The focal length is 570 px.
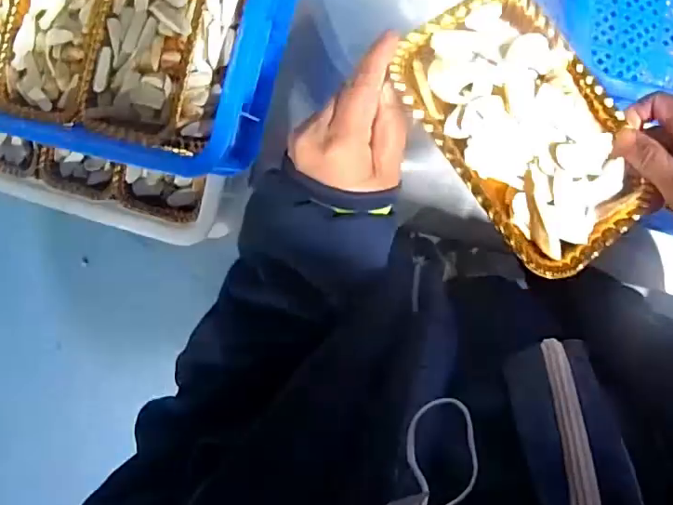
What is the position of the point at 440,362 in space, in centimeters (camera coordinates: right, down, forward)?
(5.7, 6.2, 31.2)

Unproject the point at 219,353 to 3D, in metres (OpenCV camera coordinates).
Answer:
(-0.079, 0.068, 0.375)

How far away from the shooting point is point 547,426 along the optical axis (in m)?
0.223

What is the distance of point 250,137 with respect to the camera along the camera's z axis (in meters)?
0.543

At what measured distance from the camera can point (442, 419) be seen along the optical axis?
23.3 cm

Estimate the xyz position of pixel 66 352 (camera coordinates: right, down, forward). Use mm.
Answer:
(-696, 266, 1338)

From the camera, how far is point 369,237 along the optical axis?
37.2 centimetres

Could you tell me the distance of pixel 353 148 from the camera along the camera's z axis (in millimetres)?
348

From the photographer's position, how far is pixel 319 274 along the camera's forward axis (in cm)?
35.9

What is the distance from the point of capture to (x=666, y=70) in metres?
0.483

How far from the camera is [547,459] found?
0.689 ft

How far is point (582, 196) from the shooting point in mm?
356
